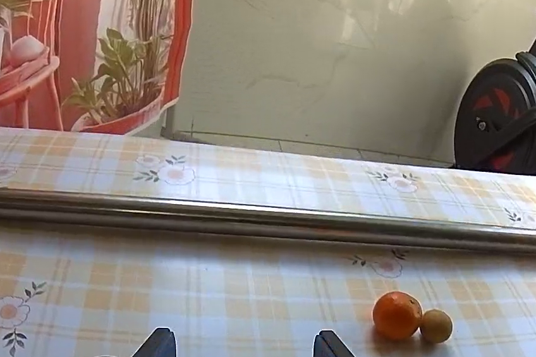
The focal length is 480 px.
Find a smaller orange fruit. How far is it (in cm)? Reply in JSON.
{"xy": [396, 309], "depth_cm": 33.4}
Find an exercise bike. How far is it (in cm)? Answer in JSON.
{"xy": [519, 121], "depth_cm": 110.7}
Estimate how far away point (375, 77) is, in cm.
147.4
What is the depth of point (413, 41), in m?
1.402
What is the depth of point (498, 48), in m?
1.422
